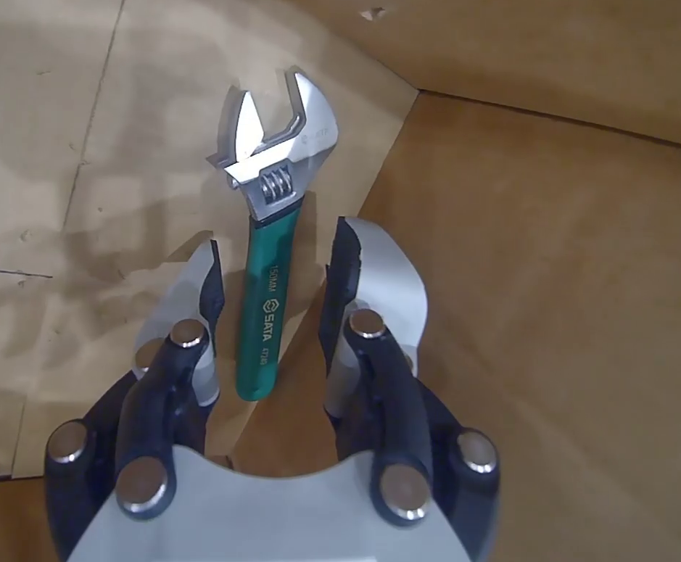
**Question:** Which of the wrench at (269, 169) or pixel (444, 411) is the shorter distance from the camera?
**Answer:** pixel (444, 411)

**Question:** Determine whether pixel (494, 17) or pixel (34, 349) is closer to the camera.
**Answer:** pixel (494, 17)

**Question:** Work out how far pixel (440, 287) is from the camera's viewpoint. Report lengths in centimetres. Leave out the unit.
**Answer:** 13

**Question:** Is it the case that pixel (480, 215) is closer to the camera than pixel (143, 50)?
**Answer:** no

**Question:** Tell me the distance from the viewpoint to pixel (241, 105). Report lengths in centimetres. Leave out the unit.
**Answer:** 10

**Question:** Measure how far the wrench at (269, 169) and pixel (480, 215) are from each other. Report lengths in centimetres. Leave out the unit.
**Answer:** 7

